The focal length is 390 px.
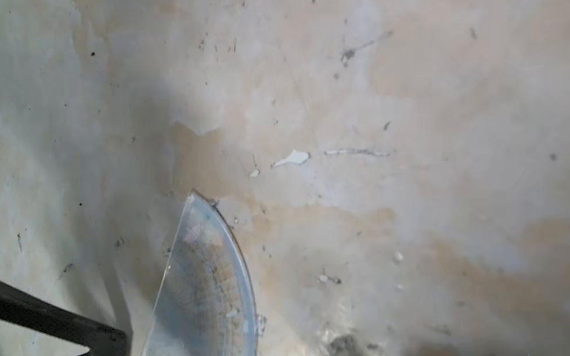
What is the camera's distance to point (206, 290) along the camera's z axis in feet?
0.473

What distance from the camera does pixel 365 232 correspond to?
0.111 meters

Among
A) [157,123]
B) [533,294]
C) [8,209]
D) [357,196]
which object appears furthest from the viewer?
[8,209]

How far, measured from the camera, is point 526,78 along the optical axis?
0.308 feet

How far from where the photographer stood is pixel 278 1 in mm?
136

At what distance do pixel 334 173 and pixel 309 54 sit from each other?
1.45 inches

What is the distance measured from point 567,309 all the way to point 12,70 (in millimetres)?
320

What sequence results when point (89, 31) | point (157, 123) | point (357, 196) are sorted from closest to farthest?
1. point (357, 196)
2. point (157, 123)
3. point (89, 31)

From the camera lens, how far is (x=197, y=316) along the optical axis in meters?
0.146

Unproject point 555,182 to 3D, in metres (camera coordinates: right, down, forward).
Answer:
(0.059, 0.001, 0.089)

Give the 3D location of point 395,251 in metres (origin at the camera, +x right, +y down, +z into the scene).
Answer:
(0.030, 0.019, 0.107)

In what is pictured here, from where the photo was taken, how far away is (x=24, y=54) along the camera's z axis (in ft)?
0.832

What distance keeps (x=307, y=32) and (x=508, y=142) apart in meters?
0.066

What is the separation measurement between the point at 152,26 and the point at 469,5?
129 mm

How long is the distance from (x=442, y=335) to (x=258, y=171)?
0.073 meters

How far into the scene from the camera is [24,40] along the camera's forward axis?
0.255 m

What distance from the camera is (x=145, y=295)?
0.540ft

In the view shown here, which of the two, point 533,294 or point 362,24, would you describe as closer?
point 533,294

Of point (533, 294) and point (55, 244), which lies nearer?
point (533, 294)

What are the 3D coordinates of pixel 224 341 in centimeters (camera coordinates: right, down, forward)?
(-2.2, 5.6, 13.7)

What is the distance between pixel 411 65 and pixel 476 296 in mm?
58

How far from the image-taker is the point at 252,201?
13.5cm

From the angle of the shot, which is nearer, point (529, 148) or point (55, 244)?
point (529, 148)
